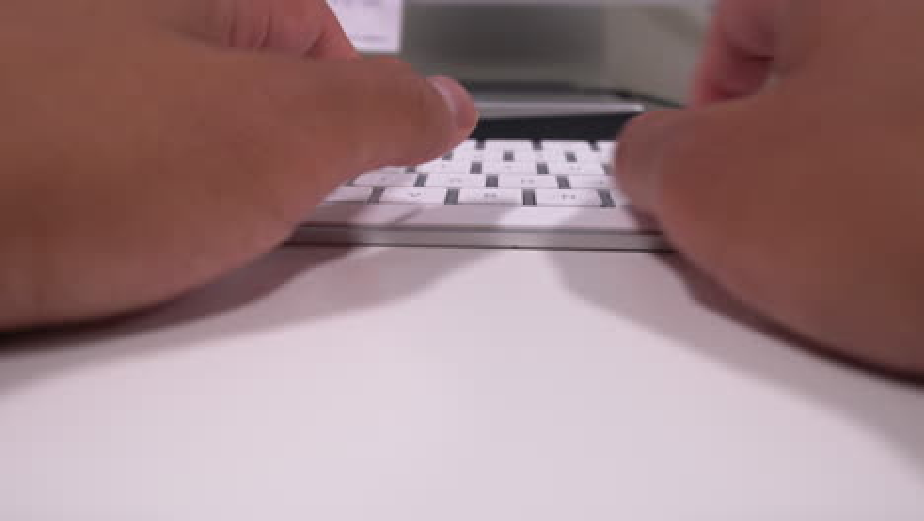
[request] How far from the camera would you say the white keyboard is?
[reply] 186 millimetres
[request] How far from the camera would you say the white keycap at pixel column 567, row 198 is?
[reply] 186 millimetres
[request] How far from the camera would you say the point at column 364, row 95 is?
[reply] 160 millimetres
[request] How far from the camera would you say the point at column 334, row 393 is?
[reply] 124 millimetres
